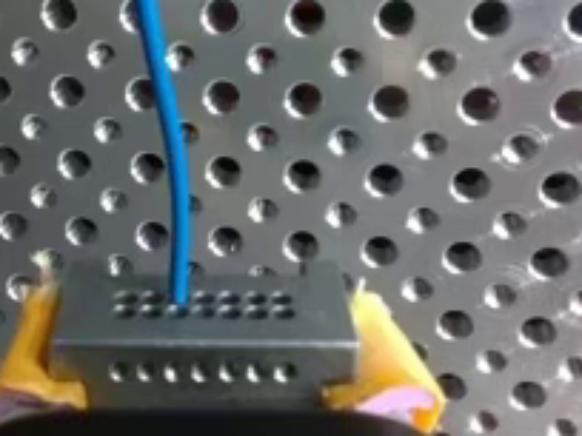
the grey connector at x=203, y=331 camera depth: 11.4 centimetres
depth separation the spot at pixel x=346, y=434 to the spot at pixel x=440, y=78: 12.2 centimetres
depth separation the spot at pixel x=212, y=380 to the spot at pixel x=566, y=403: 12.5 centimetres
